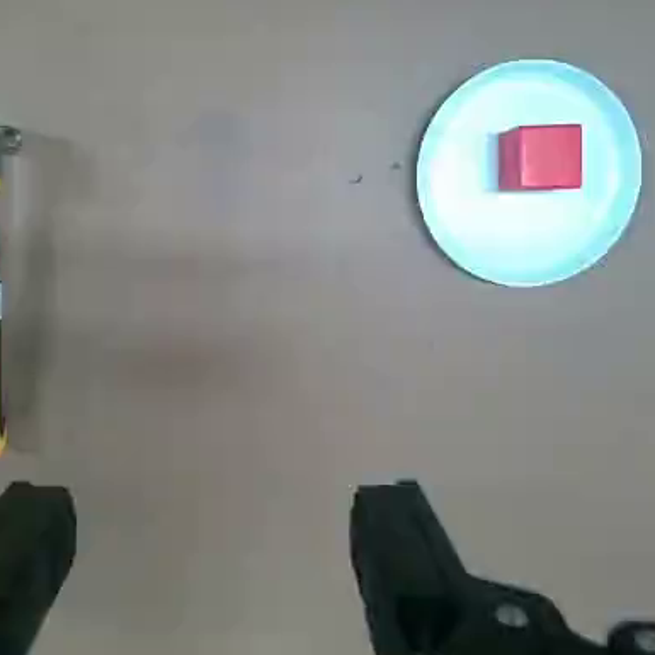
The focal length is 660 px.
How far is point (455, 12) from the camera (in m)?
0.54
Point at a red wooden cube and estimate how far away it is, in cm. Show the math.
Location: (538, 153)
Edge pixels: (499, 157), (580, 157)
Apparent size = 580 − 499 = 81 px
Real size ≈ 6.1 cm
Depth = focal length × real size / apparent size = 660 × 6.1 / 81 = 49.7 cm
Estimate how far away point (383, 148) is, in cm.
55.2
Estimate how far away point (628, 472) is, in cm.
58.1
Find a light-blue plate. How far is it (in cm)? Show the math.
Location: (538, 237)
Edge pixels: (529, 60), (529, 284)
Apparent size = 284 − 60 = 224 px
Real size ≈ 18.3 cm
Depth = focal length × real size / apparent size = 660 × 18.3 / 224 = 53.9 cm
